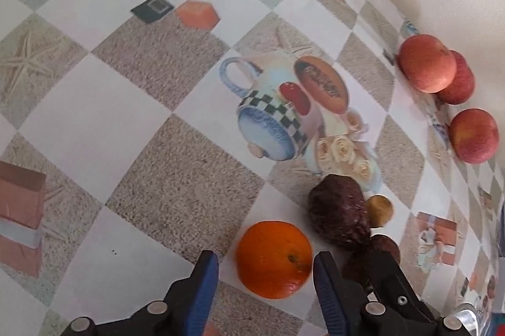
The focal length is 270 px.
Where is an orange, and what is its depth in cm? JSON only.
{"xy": [274, 259], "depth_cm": 12.1}
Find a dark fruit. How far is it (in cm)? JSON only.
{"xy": [339, 214], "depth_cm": 14.0}
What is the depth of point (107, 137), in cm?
11.7
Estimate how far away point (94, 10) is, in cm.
11.7
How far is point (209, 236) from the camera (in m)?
0.13
